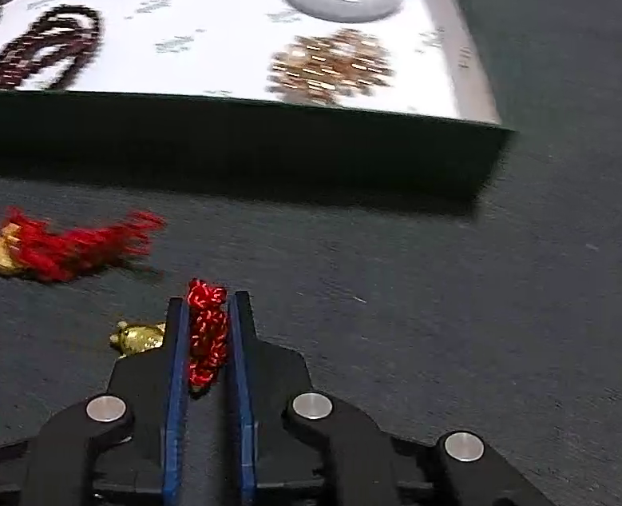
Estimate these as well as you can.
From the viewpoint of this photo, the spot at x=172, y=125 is 14 centimeters away.
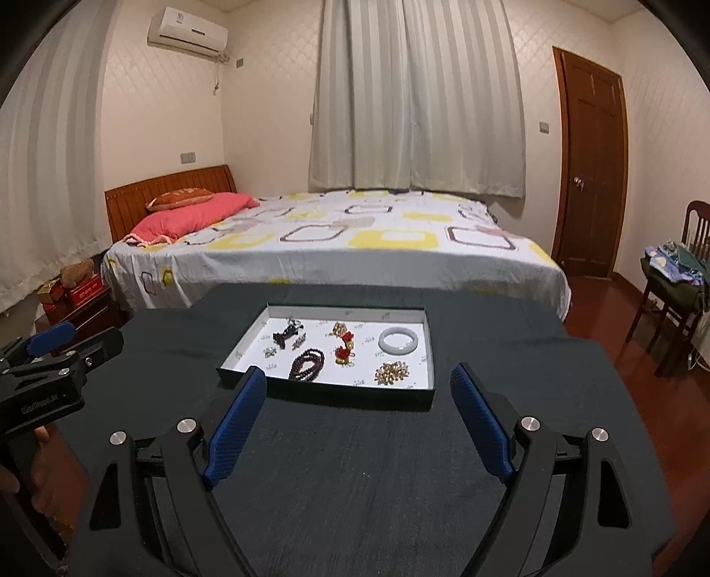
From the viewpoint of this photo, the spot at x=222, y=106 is 180 centimeters away.
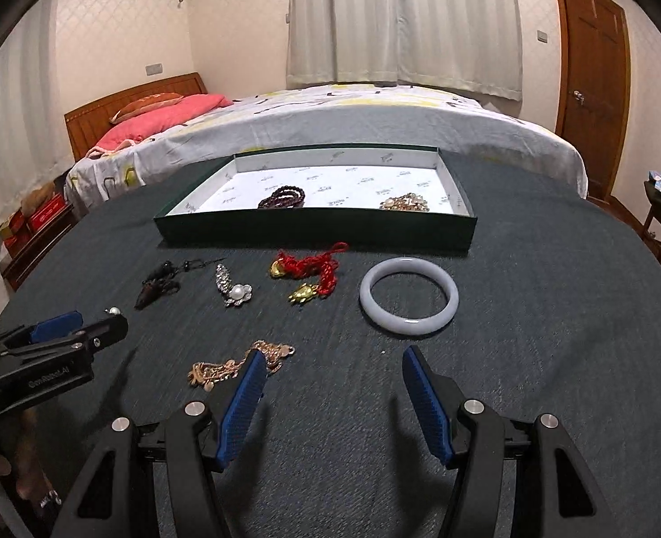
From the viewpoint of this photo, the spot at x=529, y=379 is 12 centimeters away.
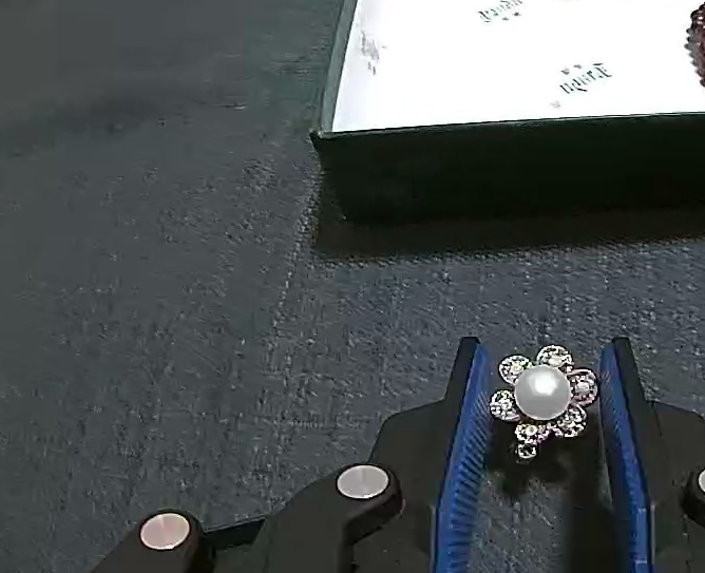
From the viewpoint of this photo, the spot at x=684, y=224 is 15 centimeters away.
